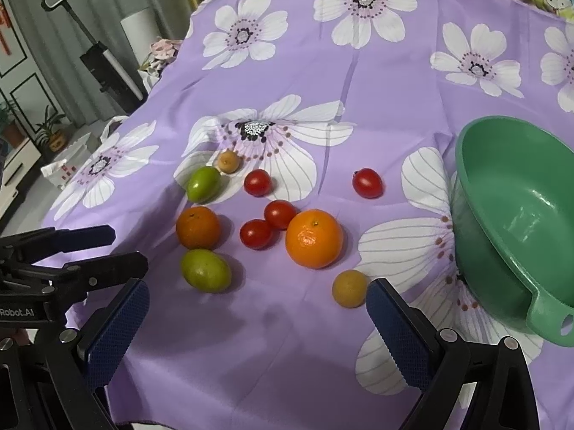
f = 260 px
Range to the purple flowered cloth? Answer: Roughly 43.2 centimeters
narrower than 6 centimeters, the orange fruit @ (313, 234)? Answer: Yes
